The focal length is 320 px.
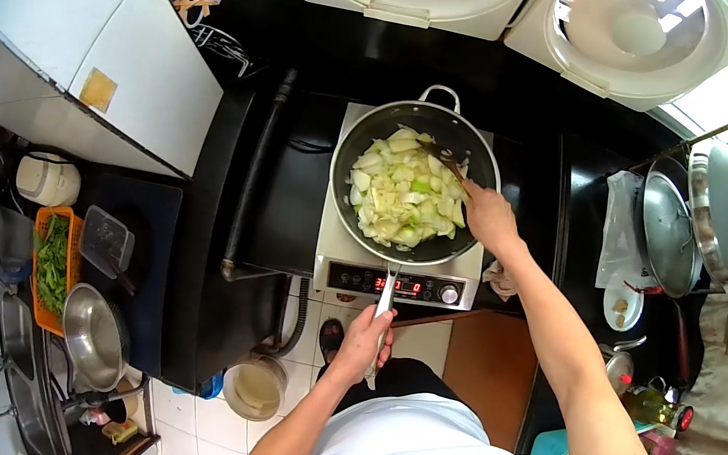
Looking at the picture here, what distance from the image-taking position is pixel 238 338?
1156mm

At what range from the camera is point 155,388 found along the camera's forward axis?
128.9 cm

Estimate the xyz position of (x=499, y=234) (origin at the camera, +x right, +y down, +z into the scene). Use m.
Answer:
(0.199, 0.011, 0.442)

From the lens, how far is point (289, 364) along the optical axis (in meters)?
1.343

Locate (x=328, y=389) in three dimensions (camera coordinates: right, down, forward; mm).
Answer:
(-58, 232, 418)

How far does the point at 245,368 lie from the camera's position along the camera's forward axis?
1199mm

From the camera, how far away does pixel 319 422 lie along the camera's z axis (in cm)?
39.6

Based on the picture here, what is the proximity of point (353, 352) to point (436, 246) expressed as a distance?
0.292 m

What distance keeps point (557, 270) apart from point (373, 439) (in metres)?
0.556

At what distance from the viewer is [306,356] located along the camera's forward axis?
1338 mm

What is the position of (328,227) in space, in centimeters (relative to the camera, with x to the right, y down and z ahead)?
(-7.2, 0.0, 65.7)

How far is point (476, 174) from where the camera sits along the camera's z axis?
64.3 cm

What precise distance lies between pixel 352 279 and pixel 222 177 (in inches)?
13.91

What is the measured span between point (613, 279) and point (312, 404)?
716mm

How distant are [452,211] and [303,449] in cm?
51.7

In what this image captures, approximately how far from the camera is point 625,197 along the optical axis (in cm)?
57.3

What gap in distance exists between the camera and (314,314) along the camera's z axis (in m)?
1.392
